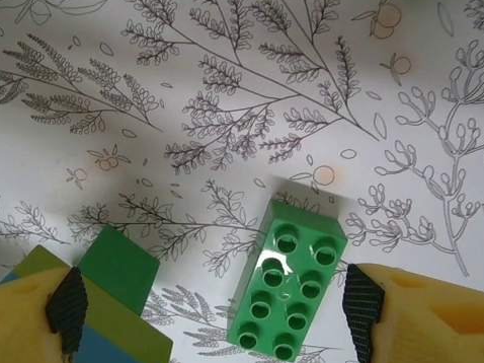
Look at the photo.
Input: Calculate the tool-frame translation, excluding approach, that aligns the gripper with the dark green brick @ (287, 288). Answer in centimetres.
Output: 3.1 centimetres right; 5.6 centimetres down
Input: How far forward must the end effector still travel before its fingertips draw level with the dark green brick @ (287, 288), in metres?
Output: 0.051 metres
